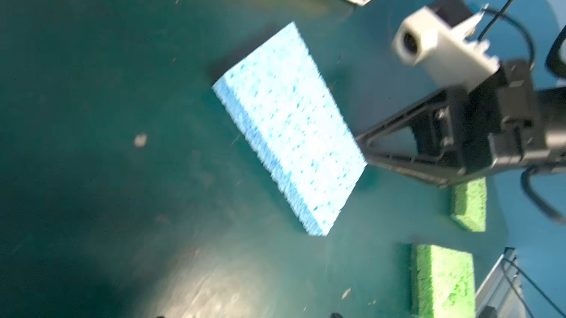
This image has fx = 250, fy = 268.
length (the light blue sponge near 273,94) (inches) = 5
farther of the green sponge near 444,282 and the light blue sponge near 273,94 = green sponge
the light blue sponge near 273,94 to the green sponge near 444,282 straight line (inches) = 10
